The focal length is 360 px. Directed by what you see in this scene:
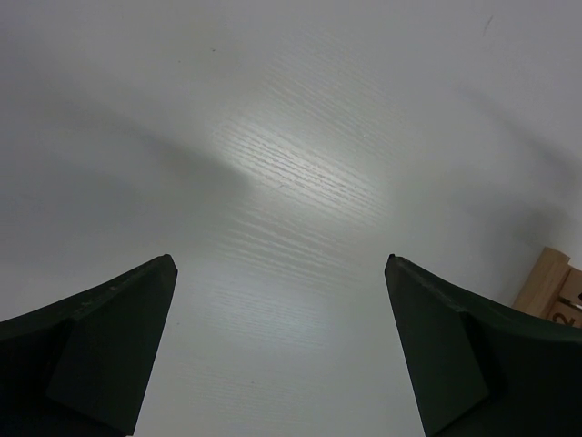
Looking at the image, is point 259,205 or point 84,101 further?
point 259,205

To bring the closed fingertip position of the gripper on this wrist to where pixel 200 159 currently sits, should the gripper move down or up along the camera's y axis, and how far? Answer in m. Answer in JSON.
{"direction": "up", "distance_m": 0.056}

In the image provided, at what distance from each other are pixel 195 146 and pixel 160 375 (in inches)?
6.50

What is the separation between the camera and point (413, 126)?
0.272m

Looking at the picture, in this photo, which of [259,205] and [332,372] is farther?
[332,372]

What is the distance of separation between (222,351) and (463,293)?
213 mm

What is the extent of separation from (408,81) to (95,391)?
0.261 metres

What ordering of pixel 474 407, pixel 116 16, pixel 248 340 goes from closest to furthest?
1. pixel 474 407
2. pixel 116 16
3. pixel 248 340

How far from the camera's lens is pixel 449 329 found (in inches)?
3.44

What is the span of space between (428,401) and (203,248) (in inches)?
6.83

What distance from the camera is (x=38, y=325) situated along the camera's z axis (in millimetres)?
76

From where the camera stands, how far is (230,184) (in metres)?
0.234

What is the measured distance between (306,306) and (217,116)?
15.7 centimetres

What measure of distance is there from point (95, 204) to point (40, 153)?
0.125 feet

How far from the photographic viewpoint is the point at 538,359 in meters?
0.056

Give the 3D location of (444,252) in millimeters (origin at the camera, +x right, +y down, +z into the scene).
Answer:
(135, 30, 321)

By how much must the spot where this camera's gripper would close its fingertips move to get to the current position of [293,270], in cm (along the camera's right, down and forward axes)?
(0.6, 2.1, 12.0)

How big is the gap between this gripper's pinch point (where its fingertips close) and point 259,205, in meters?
0.102

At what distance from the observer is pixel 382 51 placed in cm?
24.6

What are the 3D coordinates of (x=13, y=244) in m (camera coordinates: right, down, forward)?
(-0.160, 0.014, 0.200)

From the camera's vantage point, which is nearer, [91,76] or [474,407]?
[474,407]

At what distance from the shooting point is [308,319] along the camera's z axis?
28.7 centimetres

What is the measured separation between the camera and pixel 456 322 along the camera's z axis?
0.272 feet

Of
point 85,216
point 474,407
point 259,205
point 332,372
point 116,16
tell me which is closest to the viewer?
point 474,407

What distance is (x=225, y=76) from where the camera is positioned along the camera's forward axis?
0.706 feet

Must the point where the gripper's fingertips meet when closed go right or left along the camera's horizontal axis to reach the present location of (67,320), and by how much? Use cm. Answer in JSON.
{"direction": "left", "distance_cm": 4.5}

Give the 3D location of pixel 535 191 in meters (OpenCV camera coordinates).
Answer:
(0.234, -0.027, 0.342)
